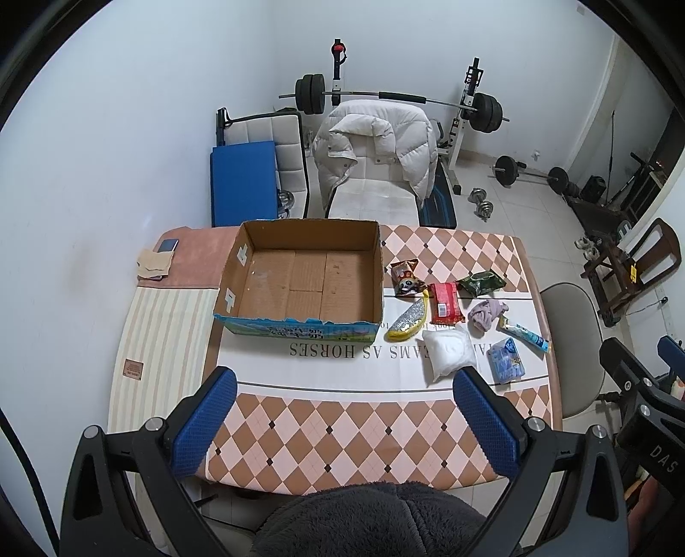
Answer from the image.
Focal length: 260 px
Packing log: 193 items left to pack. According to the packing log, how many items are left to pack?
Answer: There are 193 items left to pack.
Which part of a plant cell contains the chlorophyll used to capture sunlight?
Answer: The chloroplasts contain the chlorophyll.
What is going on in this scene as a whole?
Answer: Two robot gripper arms with blue pads reach over a table that holds an open cardboard box and a group of small packets and other items. Behind the table are chairs, one draped with a white puffy jacket, along with barbells and dumbbells. The room has pale walls and a tiled floor.
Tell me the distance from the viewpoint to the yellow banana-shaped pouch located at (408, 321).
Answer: ~56.1 centimetres.
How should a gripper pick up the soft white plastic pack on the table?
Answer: It should close gently around the middle of the pack and lift slowly so the plastic doesn't tear.
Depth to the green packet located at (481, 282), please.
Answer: ~60.0 centimetres.
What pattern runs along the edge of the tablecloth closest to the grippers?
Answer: It has a diamond pattern in brown and pale pink tones.
